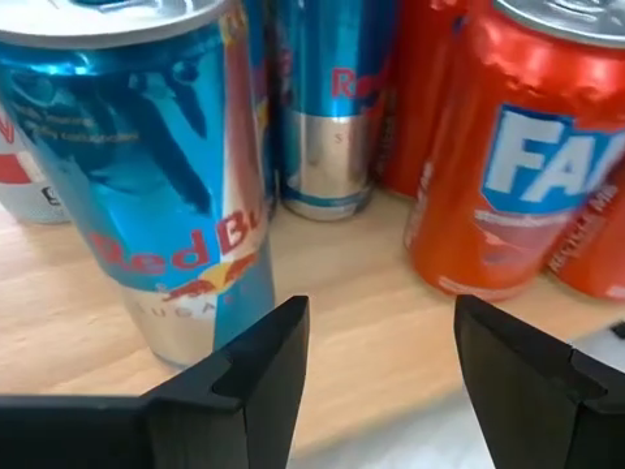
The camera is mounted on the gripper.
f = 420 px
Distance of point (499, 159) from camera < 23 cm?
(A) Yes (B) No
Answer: A
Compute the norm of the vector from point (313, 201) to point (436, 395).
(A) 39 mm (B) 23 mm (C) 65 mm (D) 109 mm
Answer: D
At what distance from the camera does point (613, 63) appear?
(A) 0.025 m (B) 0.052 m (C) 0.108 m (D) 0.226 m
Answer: C
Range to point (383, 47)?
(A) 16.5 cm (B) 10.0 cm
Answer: A
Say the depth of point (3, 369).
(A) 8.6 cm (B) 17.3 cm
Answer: B
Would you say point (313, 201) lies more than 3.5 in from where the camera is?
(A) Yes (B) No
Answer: A
